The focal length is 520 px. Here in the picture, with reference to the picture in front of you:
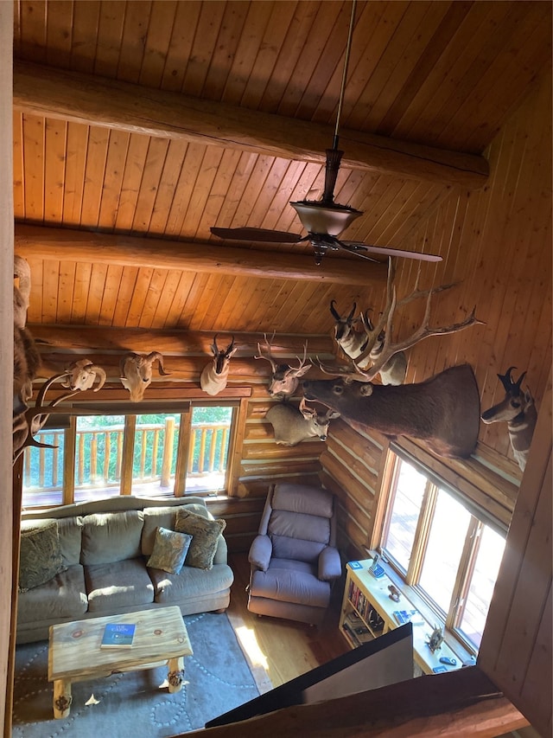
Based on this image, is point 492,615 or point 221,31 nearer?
point 492,615

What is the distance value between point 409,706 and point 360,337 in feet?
14.7

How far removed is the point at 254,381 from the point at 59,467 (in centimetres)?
261

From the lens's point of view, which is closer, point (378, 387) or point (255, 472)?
point (378, 387)

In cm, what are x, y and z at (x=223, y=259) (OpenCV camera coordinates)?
(-51, -105, 499)

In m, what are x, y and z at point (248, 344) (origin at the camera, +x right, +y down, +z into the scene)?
(-0.35, -0.30, 6.43)

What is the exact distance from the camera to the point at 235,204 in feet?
15.0

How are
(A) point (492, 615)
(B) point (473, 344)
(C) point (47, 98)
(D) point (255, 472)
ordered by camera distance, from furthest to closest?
(D) point (255, 472) > (B) point (473, 344) > (C) point (47, 98) > (A) point (492, 615)

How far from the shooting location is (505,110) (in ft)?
13.5

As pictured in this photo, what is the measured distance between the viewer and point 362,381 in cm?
470

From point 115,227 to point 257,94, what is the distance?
5.57ft

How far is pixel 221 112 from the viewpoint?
369 cm

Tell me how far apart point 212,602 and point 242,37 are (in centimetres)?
541

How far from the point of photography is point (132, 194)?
168 inches

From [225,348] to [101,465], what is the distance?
2.20 m

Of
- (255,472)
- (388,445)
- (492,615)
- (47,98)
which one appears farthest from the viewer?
(255,472)

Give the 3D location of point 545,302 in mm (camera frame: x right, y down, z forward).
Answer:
(1996, -493, 3824)

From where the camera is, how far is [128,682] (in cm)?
489

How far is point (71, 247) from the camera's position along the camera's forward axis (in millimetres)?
4430

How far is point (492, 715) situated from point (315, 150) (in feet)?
12.1

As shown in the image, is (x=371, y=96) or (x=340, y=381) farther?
(x=340, y=381)

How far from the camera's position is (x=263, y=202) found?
15.2 feet

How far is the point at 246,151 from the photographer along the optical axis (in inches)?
159
